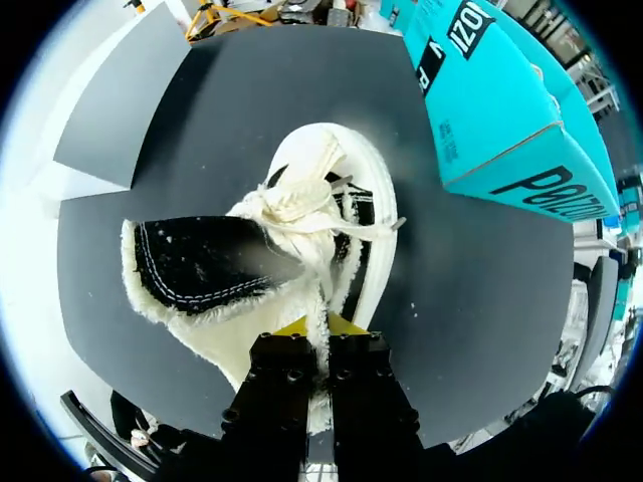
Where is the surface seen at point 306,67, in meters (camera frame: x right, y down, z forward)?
(-0.021, -0.221, 0.209)

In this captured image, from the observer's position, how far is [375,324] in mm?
188

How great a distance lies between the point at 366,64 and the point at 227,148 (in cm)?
21.2

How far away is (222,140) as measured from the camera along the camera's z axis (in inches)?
7.87

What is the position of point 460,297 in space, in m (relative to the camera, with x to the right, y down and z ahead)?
(0.151, 0.065, 0.190)

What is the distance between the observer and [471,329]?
18.8 cm

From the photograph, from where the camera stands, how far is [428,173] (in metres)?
0.20

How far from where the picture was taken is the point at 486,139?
0.380ft

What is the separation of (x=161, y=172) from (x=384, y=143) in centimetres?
26.4

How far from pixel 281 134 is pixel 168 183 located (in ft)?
0.48

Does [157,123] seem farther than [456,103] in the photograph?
Yes

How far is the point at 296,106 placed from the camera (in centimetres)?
20.4

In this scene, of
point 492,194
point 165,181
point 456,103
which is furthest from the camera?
point 165,181

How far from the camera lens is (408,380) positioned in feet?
0.60

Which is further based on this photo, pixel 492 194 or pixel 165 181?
pixel 165 181

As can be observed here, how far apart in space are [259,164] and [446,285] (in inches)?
9.03

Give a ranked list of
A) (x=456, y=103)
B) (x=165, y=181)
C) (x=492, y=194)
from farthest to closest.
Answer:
(x=165, y=181), (x=492, y=194), (x=456, y=103)

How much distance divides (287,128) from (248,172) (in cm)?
6.3

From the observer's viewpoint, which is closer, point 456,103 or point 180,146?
point 456,103

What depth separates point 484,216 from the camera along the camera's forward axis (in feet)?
0.65

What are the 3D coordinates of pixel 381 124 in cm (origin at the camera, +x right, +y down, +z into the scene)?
(6.4, -12.6, 20.4)

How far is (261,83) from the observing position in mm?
207

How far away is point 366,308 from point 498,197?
199 millimetres
